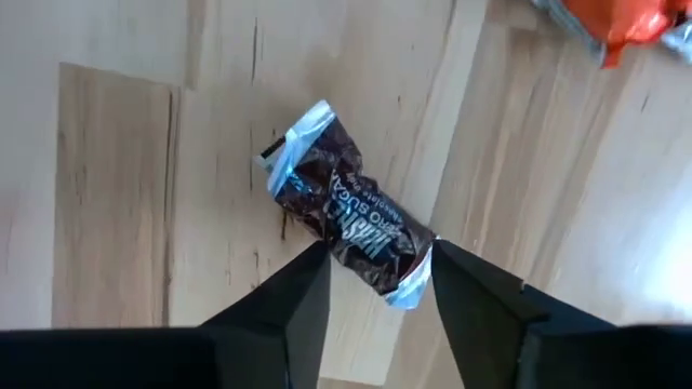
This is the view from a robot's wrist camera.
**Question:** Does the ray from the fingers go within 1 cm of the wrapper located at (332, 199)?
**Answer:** No.

